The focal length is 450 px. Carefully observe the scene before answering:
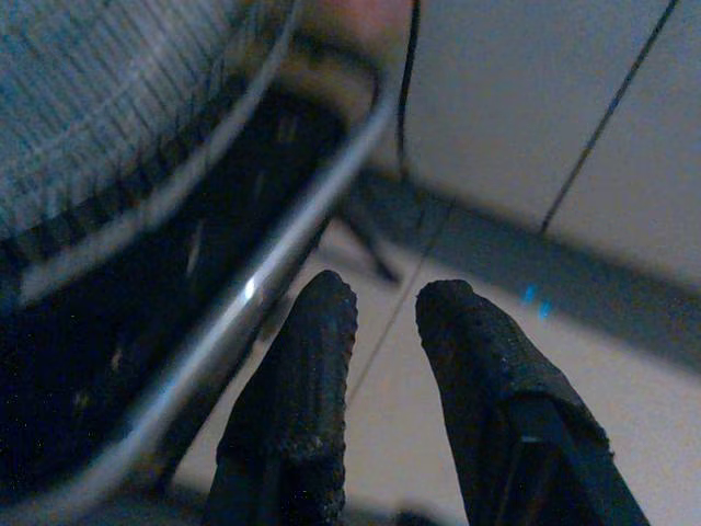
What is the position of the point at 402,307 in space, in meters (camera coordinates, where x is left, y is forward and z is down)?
(-0.082, 0.734, 0.073)

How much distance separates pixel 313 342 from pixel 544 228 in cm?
66.9

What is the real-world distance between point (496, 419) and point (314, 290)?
0.043 meters

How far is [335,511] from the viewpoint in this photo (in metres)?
0.063

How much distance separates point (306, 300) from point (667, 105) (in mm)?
481

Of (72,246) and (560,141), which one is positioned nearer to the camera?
(72,246)

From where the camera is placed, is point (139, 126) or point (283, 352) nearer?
point (283, 352)

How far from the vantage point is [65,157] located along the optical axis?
0.590ft

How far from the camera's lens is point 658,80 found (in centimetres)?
40.4

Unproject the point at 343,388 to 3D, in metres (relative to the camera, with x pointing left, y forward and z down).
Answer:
(0.002, 0.071, 0.020)

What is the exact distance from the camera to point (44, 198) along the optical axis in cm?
17.9

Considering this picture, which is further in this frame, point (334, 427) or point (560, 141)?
point (560, 141)

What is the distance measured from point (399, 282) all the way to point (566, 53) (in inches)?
16.71

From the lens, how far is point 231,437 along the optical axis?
0.206 ft

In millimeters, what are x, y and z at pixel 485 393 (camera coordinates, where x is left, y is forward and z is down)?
(-19, 64, 19)

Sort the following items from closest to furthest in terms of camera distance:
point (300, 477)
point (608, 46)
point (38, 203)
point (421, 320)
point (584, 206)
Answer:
point (300, 477), point (421, 320), point (38, 203), point (608, 46), point (584, 206)

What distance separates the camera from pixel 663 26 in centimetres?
36.8

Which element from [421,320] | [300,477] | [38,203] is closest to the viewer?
[300,477]

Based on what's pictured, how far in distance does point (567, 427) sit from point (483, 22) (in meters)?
0.469

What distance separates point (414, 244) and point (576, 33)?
42.9cm

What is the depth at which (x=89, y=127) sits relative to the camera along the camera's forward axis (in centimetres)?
18.2

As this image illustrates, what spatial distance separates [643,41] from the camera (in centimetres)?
38.4

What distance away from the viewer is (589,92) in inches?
17.47
